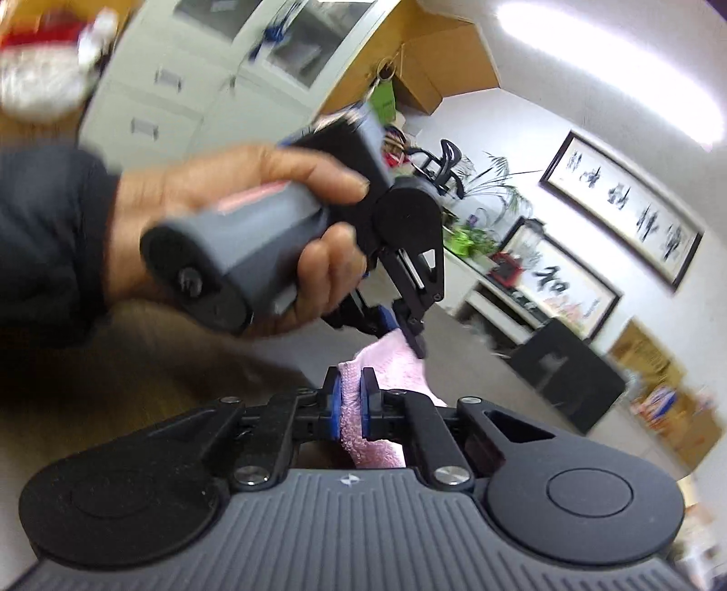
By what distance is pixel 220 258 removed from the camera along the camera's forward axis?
0.304 feet

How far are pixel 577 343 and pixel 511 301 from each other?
508mm

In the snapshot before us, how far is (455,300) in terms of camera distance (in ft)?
5.213

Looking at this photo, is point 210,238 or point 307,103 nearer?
point 210,238

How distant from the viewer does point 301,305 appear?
15.3cm

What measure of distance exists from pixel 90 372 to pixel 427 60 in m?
2.378

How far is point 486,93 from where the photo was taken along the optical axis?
6.616ft

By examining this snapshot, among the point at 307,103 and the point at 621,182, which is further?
the point at 621,182

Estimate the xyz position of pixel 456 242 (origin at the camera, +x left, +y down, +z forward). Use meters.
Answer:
(-0.522, -0.279, 1.639)

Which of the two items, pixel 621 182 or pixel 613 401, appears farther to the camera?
pixel 621 182

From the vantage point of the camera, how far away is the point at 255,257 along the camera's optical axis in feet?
0.349

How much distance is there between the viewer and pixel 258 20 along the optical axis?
0.811 meters

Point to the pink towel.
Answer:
[395,364]

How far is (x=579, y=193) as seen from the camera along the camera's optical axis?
169.5 centimetres

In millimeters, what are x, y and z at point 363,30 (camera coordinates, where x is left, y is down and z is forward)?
(-44, -1105, 1077)

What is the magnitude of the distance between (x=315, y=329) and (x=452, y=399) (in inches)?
6.91

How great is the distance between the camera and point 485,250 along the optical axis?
1.688 m
